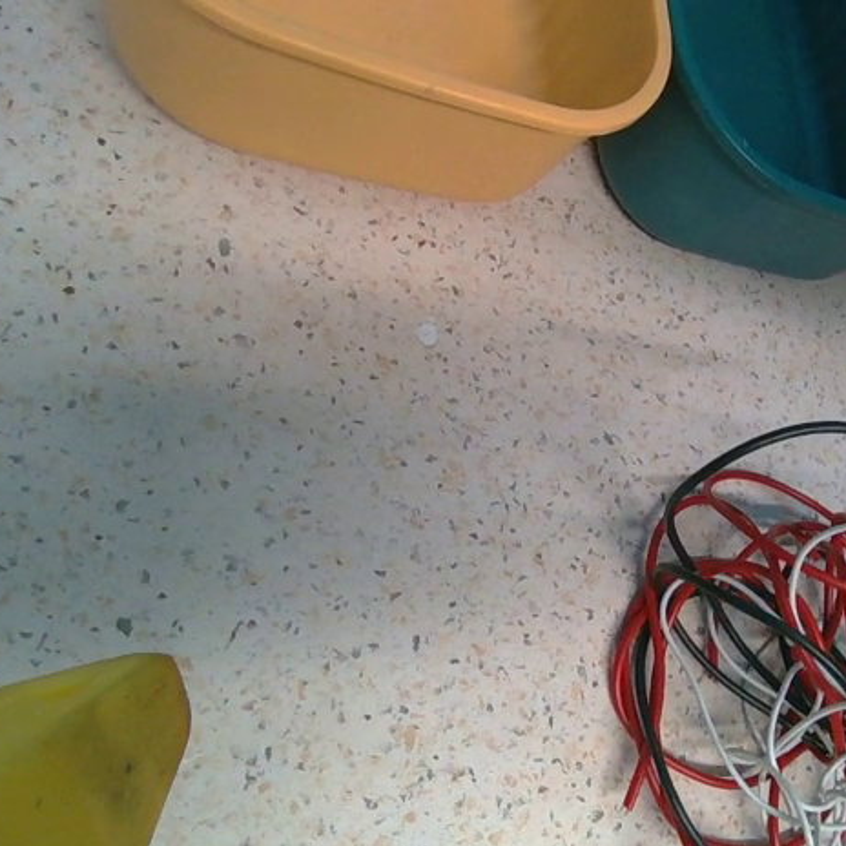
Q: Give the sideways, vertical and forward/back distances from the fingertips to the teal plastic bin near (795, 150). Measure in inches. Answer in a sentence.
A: The move is 4.9 inches right, 1.6 inches up and 12.1 inches forward.
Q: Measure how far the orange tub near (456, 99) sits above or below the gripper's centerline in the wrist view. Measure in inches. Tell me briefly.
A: 2.7 inches up in the tool frame.
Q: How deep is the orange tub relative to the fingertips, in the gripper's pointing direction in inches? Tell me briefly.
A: Around 4.9 inches to go.
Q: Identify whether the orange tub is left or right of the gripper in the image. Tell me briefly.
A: Left!
